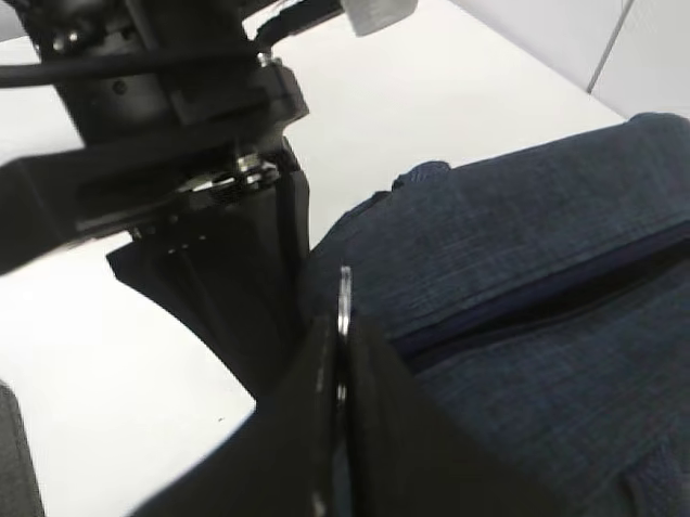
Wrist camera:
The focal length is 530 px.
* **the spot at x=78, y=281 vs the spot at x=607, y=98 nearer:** The spot at x=78, y=281
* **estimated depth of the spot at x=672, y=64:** 48 cm
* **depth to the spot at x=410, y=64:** 62 cm
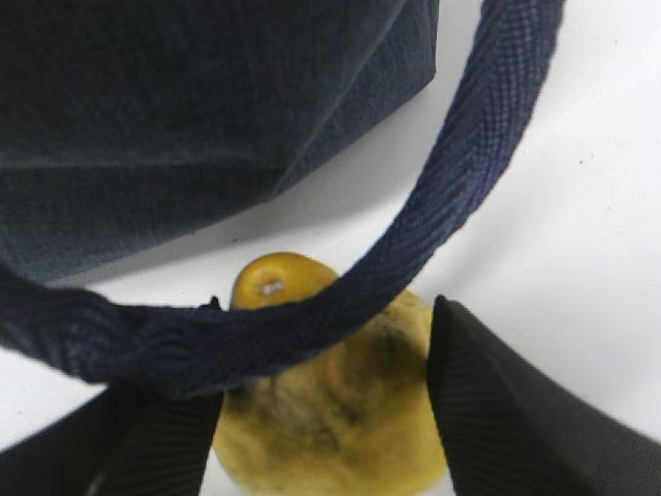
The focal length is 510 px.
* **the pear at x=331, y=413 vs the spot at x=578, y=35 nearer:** The pear at x=331, y=413
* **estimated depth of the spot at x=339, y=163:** 22 cm
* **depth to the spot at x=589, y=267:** 20 cm
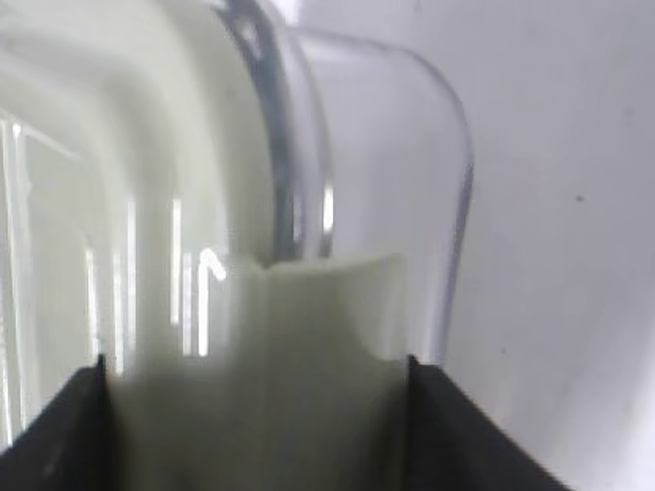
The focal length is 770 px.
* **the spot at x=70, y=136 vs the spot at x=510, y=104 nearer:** The spot at x=70, y=136
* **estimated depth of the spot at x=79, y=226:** 11 cm
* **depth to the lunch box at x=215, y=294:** 9 cm
